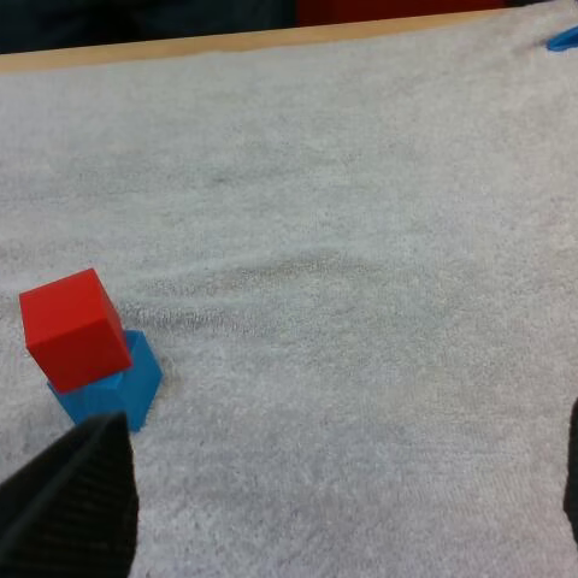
For a 2 cm opening, is the red cube seen at [74, 334] narrow enough? Reply YES or NO. NO
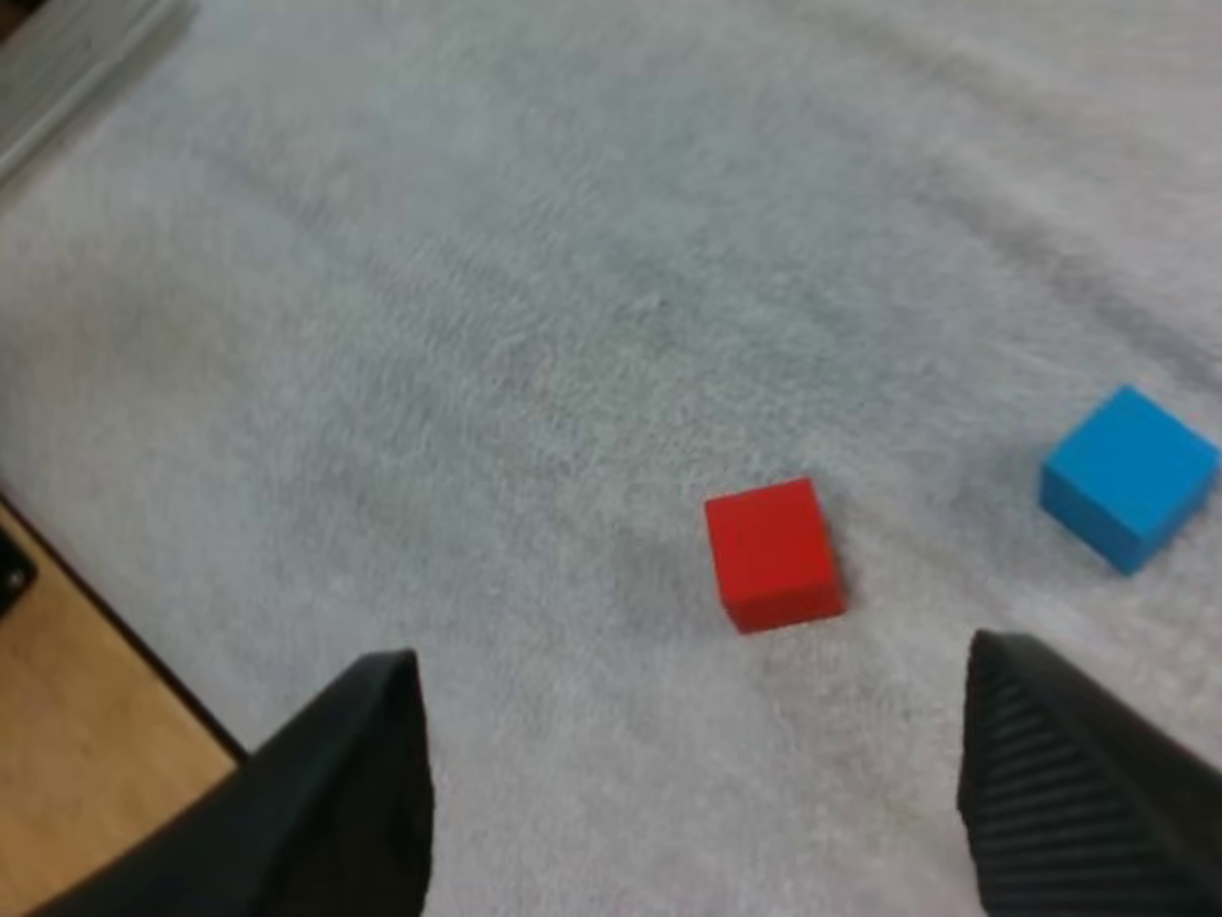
For a 6 cm opening, is the blue cube seen at [1127, 478] narrow enough? Reply YES or NO. YES
